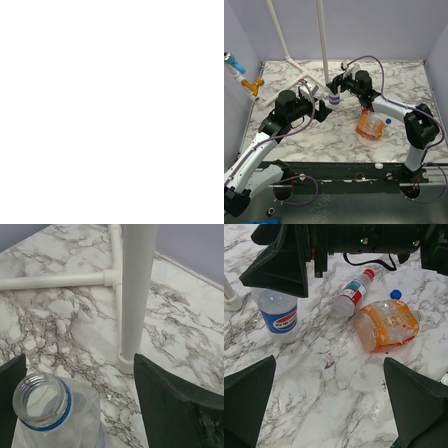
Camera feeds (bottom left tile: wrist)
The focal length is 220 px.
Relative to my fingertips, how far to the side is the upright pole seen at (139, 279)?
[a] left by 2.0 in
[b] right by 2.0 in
[b] right by 2.0 in
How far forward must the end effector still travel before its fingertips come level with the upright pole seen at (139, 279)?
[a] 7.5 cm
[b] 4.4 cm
[a] 7.5 cm
